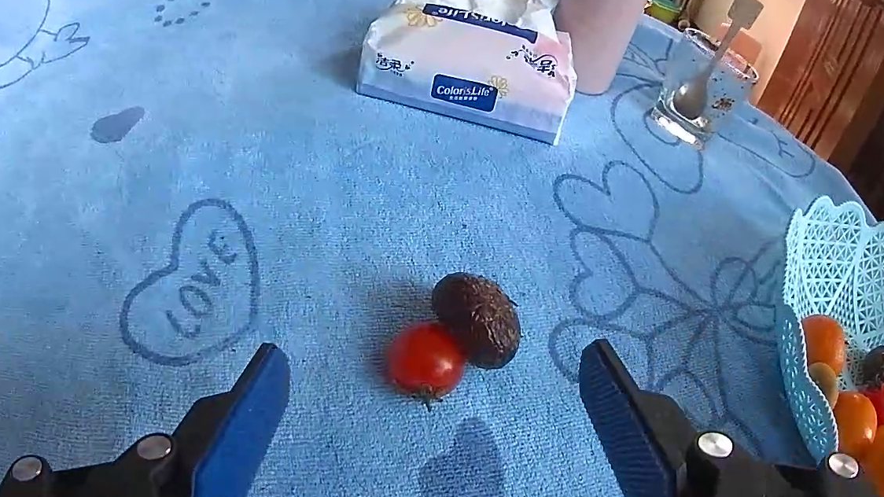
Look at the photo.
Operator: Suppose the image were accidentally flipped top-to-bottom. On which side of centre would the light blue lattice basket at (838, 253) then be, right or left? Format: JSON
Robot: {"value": "right"}
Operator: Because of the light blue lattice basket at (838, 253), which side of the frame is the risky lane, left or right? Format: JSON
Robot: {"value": "right"}
